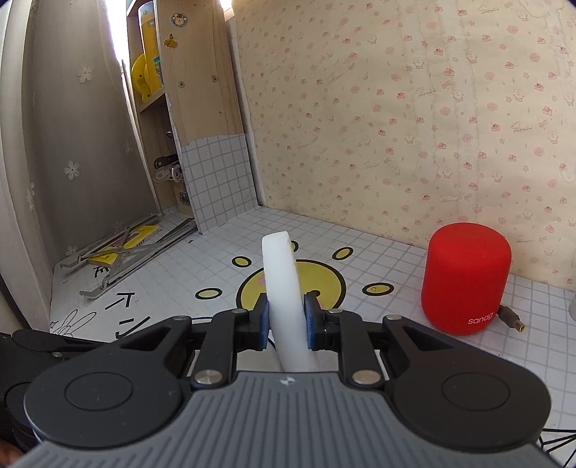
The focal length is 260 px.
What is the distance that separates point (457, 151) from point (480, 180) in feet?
0.131

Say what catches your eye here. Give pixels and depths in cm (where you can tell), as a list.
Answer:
- white sponge block (279, 281): 13.9 cm
- cable plug (513, 320)
- red cylindrical speaker (466, 278): 16.4 cm

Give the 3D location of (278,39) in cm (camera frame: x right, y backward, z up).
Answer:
(-1.5, -32.0, 28.8)

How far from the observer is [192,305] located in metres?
0.286

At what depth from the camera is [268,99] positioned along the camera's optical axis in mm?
391

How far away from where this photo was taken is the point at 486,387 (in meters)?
0.043

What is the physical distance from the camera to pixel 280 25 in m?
0.306

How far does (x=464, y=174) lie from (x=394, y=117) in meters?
0.103

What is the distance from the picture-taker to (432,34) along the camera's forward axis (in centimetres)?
18.7

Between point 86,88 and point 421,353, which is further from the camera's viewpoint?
point 86,88

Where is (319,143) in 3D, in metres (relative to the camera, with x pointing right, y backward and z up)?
(0.044, -0.371, 0.132)

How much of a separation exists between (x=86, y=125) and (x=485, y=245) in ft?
2.098

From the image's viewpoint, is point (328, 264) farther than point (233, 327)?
Yes

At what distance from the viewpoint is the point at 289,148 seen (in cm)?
41.5

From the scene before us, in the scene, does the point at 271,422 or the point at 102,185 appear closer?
the point at 271,422

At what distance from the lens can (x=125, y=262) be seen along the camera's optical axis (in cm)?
38.3

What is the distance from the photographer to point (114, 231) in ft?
1.719

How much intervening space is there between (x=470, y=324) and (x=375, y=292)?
0.111 metres
